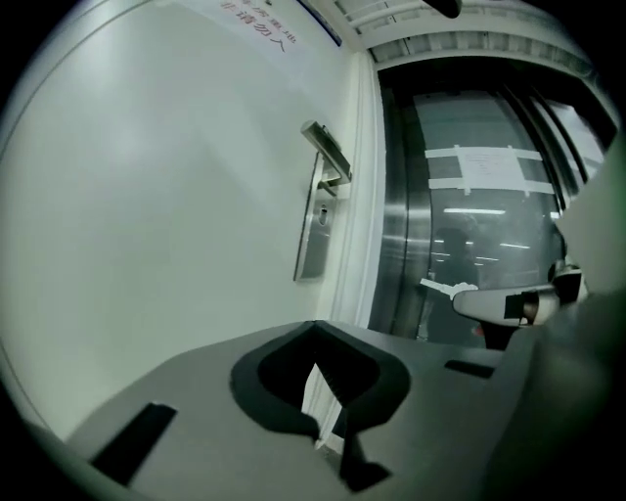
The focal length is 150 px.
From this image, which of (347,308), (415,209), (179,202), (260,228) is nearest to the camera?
(179,202)

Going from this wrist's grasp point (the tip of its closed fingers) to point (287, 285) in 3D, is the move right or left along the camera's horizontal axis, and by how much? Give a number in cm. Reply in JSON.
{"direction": "left", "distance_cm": 5.1}

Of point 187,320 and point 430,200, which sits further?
point 430,200

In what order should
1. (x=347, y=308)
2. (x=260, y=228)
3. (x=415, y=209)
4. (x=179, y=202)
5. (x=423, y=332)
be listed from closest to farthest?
(x=179, y=202) < (x=260, y=228) < (x=347, y=308) < (x=423, y=332) < (x=415, y=209)

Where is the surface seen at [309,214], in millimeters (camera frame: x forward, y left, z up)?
(257, 5, 61)

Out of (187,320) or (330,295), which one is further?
(330,295)

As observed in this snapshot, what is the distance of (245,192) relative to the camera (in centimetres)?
17.6

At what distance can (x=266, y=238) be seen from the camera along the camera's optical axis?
8.14 inches

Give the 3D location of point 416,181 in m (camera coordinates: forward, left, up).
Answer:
(0.590, -0.496, 0.326)

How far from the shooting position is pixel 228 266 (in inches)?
6.65

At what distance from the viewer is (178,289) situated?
12.6 cm

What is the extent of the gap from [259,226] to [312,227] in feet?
0.318

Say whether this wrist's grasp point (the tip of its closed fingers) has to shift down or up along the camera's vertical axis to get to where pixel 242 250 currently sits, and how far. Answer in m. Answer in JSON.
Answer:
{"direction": "up", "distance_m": 0.051}

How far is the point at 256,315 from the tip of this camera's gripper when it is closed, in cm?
13.7

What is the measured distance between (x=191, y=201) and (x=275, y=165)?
5.06 inches

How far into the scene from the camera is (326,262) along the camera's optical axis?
30.6 centimetres

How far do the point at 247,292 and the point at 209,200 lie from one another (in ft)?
0.416

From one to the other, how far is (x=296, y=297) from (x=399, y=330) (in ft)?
1.766

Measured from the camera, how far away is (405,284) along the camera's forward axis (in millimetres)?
555

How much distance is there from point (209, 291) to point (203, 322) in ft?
0.135

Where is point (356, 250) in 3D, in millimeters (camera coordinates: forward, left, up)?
(332, -101, -1)

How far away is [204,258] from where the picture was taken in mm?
147

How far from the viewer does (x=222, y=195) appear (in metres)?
0.154

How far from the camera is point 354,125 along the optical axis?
1.099 ft

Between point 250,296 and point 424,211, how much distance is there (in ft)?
2.375

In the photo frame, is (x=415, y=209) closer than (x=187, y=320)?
No

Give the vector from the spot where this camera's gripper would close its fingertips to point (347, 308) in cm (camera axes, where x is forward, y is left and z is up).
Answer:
(20.9, -7.2, -8.1)
